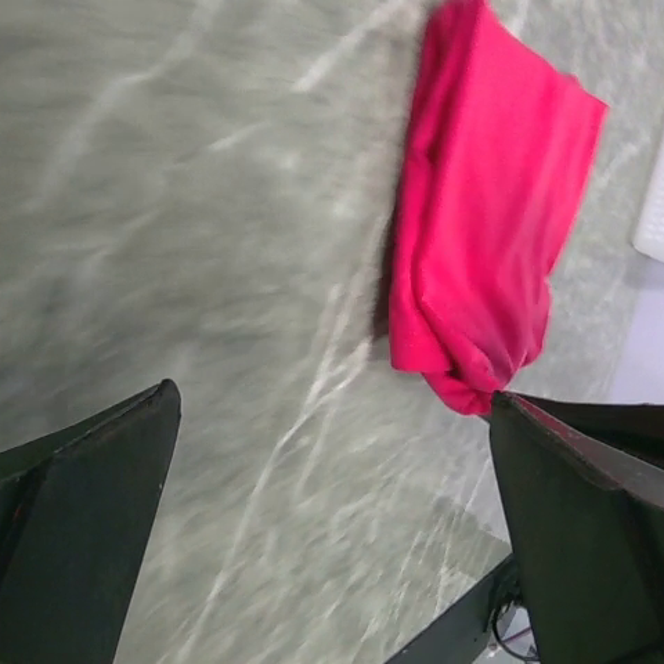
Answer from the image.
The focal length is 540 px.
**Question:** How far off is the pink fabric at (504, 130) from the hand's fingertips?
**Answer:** about 19.4 centimeters

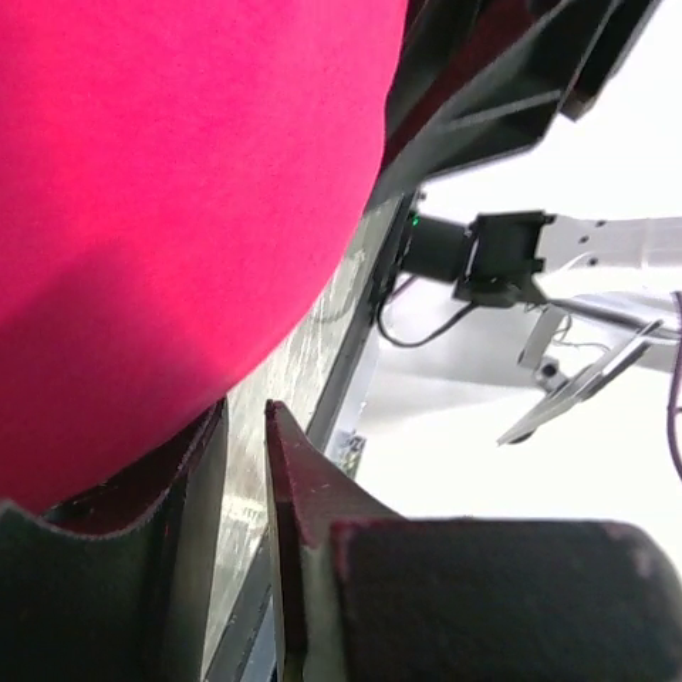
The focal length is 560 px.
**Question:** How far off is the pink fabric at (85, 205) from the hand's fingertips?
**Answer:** about 8.3 centimeters

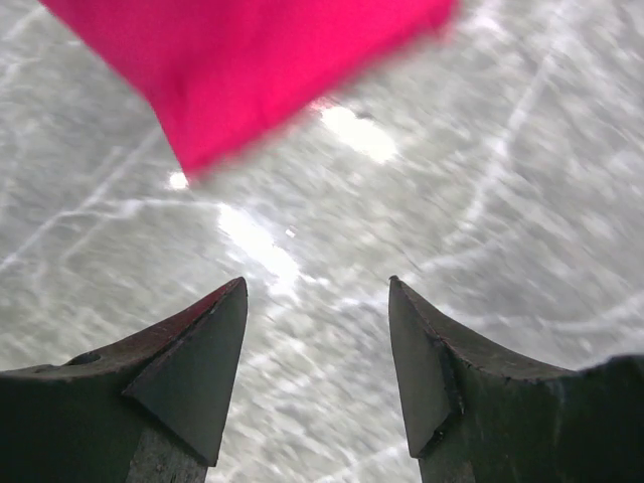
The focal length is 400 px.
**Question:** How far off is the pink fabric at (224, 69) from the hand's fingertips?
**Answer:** about 19.3 centimeters

